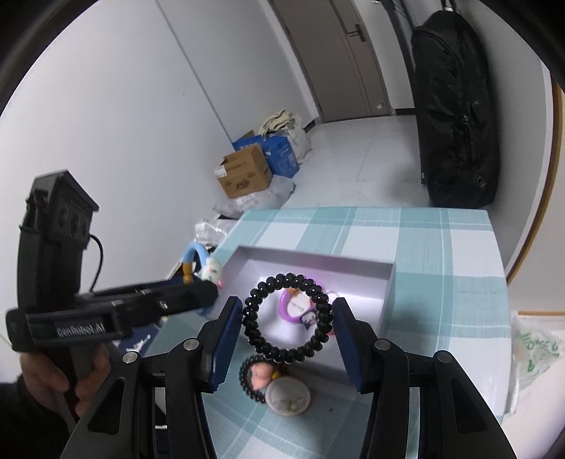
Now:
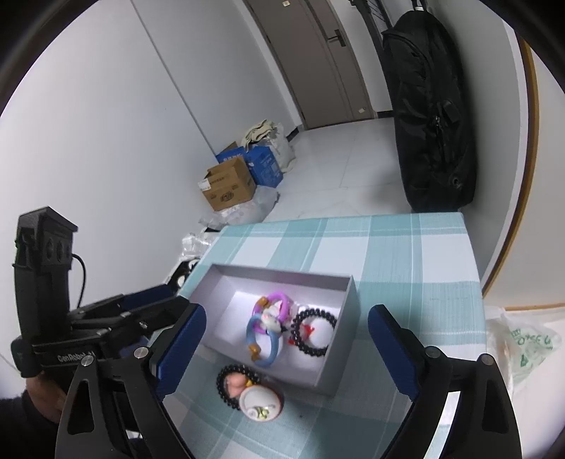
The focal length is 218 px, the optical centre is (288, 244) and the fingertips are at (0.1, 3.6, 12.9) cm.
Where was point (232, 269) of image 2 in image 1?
[260, 252]
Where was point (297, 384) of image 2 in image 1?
[330, 376]
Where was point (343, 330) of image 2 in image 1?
[385, 319]
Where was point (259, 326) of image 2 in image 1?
[288, 313]
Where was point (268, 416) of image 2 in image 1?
[296, 410]
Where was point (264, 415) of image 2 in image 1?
[292, 409]
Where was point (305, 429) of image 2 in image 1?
[336, 423]
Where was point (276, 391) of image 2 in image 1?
[306, 383]
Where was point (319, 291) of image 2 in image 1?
[355, 278]
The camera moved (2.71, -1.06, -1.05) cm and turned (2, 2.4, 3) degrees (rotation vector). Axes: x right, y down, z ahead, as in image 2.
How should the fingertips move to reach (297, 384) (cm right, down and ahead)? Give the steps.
Same point in image 1: (330, 376)
Lens distortion: too large to triangulate
Estimated depth ≈ 14.2 cm
Right of the camera ≈ 0.7 cm
Down from the camera ≈ 10.7 cm
From the fingertips = (right, down, depth) − fingertips = (0.7, 10.7, 14.2) − (0.1, 3.6, 12.9) = (0.6, 7.1, 1.3) cm
Between the fingers? no
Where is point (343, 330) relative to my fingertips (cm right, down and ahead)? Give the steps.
Same point in image 1: (385, 319)
Lens distortion: too large to triangulate
Estimated depth ≈ 15.9 cm
Right of the camera ≈ 4.4 cm
Down from the camera ≈ 6.8 cm
From the fingertips = (right, down, depth) − fingertips = (4.4, 6.8, 15.9) − (0.1, 3.6, 12.9) = (4.3, 3.2, 3.0) cm
Between the fingers? no
